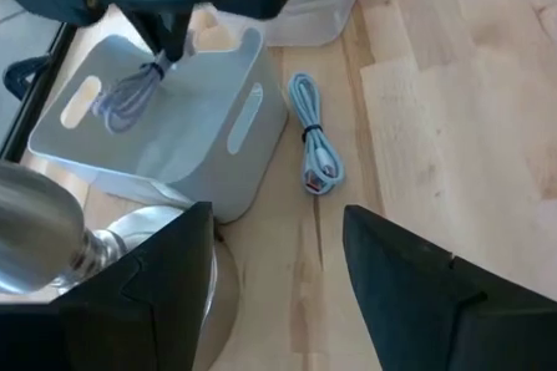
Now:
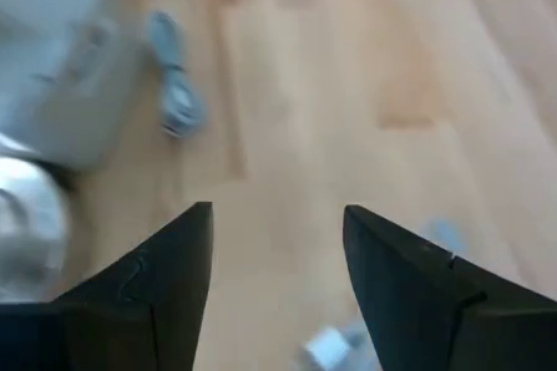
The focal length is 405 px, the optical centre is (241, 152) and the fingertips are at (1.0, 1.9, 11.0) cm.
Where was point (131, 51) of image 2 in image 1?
[276, 112]
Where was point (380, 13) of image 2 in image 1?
[540, 72]
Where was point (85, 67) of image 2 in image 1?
[239, 129]
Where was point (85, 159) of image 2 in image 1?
[231, 211]
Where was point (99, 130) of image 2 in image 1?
[245, 185]
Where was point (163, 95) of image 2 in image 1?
[305, 154]
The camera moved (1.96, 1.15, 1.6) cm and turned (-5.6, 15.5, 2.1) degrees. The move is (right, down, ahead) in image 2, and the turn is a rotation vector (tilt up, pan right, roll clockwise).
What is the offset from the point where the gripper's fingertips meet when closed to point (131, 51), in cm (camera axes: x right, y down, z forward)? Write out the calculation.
Match in image 1: (276, 112)
Lens distortion: small
Corrected for the turn = (276, 112) rotated by (5.6, -15.5, -2.1) degrees = (163, 71)
Disparity in x = 163 − 131 = 32 px
Pixels from centre = 163 − 241 = -78 px
Depth = (focal length × move right − pixels from centre × move ahead) ÷ disparity = (405 × 1.96 − (-78) × 1.6) ÷ 32 = (793.8 − (-124.8)) ÷ 32 = 918.6 ÷ 32 = 28.7 cm
Right of the camera = (x − centre x) × depth ÷ focal length = (131 − 241) × 28.7 ÷ 405 = -7.8 cm
Down from the camera = (y − centre y) × depth ÷ focal length = (51 − 152) × 28.7 ÷ 405 = -7.2 cm
From the fingertips = (right, down, depth) − fingertips = (-7.8, -7.2, 28.7) − (1.0, 1.9, 11.0) = (-8.8, -9.1, 17.7) cm
Is that point where the fingertips would close? no
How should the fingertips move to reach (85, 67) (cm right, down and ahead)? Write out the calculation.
Match in image 1: (239, 129)
Lens distortion: small
Corrected for the turn = (239, 129) rotated by (5.6, -15.5, -2.1) degrees = (124, 89)
Disparity in x = 124 − 85 = 39 px
Pixels from centre = 124 − 241 = -117 px
Depth = (focal length × move right − pixels from centre × move ahead) ÷ disparity = (405 × 1.96 − (-117) × 1.6) ÷ 39 = (793.8 − (-187.2)) ÷ 39 = 981 ÷ 39 = 25.2 cm
Right of the camera = (x − centre x) × depth ÷ focal length = (85 − 241) × 25.2 ÷ 405 = -9.7 cm
Down from the camera = (y − centre y) × depth ÷ focal length = (67 − 152) × 25.2 ÷ 405 = -5.3 cm
From the fingertips = (right, down, depth) − fingertips = (-9.7, -5.3, 25.2) − (1.0, 1.9, 11.0) = (-10.7, -7.2, 14.2) cm
Is that point where the fingertips would close? no
